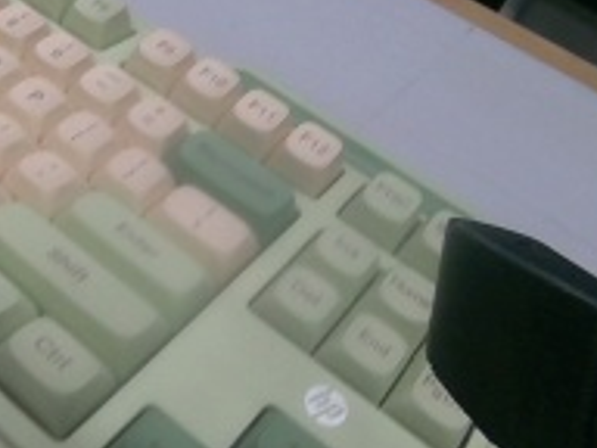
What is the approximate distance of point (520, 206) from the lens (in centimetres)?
30.0

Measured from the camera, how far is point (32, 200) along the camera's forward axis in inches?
6.29

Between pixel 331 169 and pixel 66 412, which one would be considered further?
pixel 331 169

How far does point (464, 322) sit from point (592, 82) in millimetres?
386

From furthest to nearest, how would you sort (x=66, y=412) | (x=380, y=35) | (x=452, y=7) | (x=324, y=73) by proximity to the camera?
(x=452, y=7) > (x=380, y=35) > (x=324, y=73) > (x=66, y=412)

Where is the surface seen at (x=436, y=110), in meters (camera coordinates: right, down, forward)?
(0.061, -0.052, 0.332)

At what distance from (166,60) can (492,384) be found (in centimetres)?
15.1

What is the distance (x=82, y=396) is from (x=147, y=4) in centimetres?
22.6

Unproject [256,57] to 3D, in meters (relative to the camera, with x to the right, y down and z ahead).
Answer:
(-0.020, -0.075, 0.309)

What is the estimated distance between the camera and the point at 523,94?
14.86 inches

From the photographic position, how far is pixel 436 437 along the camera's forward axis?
158 millimetres

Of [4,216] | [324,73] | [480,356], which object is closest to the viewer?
[480,356]

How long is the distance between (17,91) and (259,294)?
0.291 feet

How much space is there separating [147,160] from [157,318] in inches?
2.04

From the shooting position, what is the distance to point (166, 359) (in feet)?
0.48

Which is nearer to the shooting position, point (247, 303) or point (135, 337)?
point (135, 337)

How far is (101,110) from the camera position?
0.19m

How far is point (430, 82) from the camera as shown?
35.1 cm

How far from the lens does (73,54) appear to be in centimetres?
19.6

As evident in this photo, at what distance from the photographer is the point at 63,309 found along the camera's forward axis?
14.1cm

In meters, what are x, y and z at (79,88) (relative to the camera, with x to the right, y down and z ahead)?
(-0.063, -0.039, 0.189)

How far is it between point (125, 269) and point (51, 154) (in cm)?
4.0

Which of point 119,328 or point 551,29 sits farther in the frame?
point 551,29
